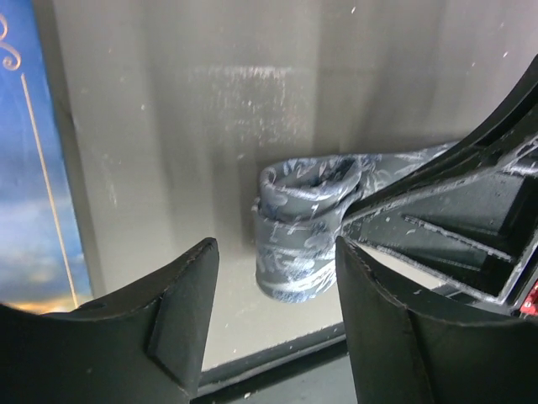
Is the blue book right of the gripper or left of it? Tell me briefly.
I'd say left.

